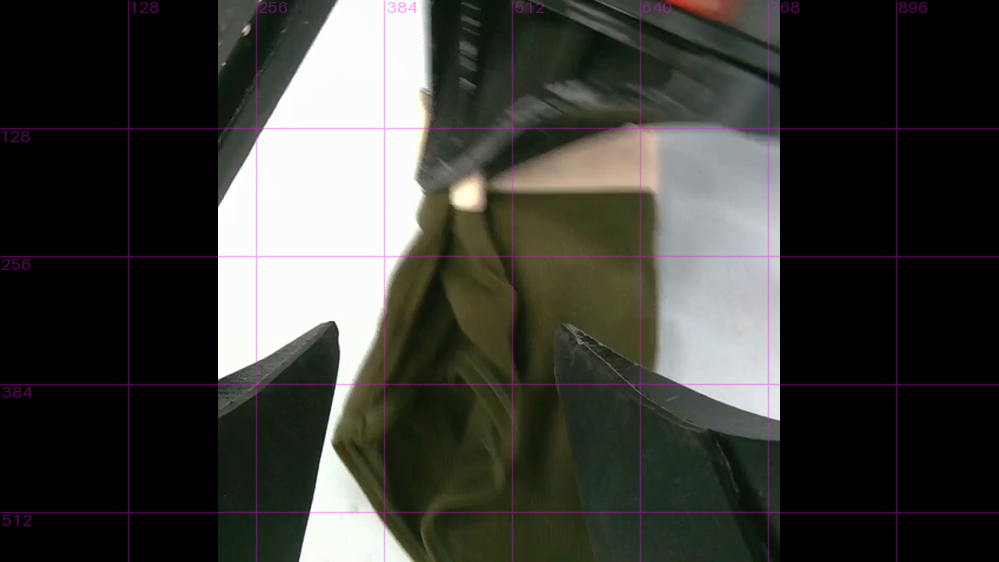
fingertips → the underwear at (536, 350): 0.05 m
